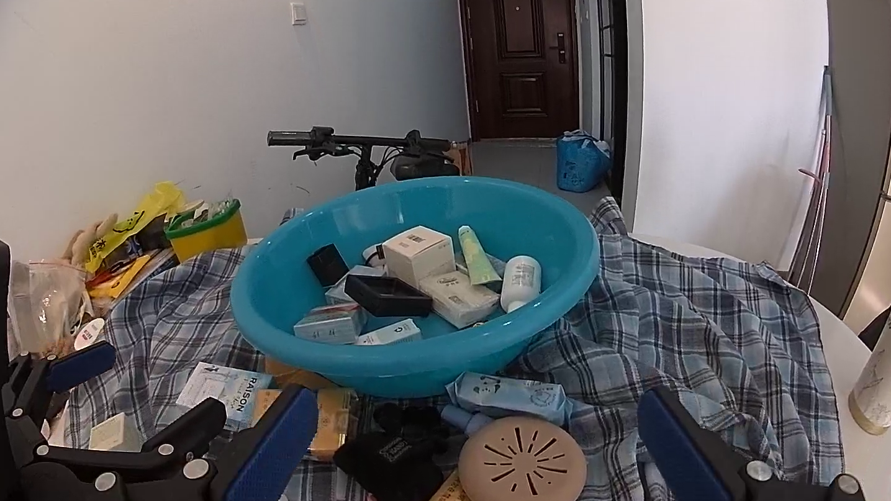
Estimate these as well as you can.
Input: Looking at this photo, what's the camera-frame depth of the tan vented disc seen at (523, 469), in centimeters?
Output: It's roughly 21 cm from the lens.
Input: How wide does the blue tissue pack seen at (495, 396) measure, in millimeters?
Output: Around 27 mm across.
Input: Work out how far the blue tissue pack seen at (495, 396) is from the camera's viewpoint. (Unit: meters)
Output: That's 0.25 m.
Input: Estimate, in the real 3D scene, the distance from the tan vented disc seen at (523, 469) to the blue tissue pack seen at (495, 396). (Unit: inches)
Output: The distance is about 2 in.
